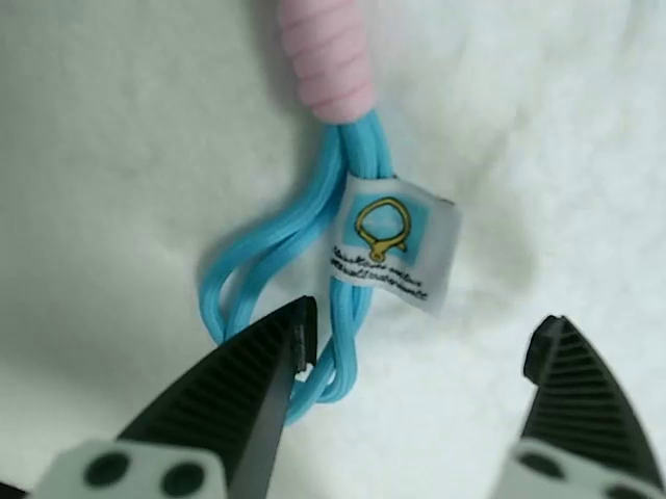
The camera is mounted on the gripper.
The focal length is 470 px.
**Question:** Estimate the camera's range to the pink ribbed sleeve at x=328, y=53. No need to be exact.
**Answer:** Approx. 12 centimetres.

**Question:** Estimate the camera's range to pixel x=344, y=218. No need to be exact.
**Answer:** Approx. 14 centimetres.

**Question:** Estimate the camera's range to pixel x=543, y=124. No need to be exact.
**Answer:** Approx. 13 centimetres.

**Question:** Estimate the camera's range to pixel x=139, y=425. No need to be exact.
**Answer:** Approx. 9 centimetres.

